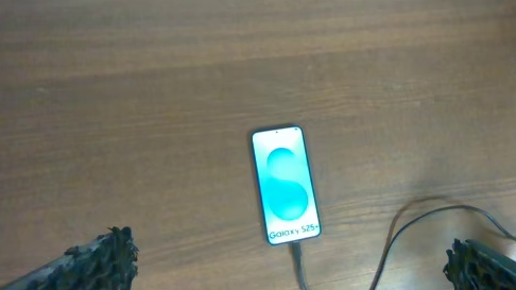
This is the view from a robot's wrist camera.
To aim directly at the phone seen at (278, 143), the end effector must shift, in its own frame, down.
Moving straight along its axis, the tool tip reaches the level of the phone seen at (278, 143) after 369 mm.
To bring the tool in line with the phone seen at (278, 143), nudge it left.
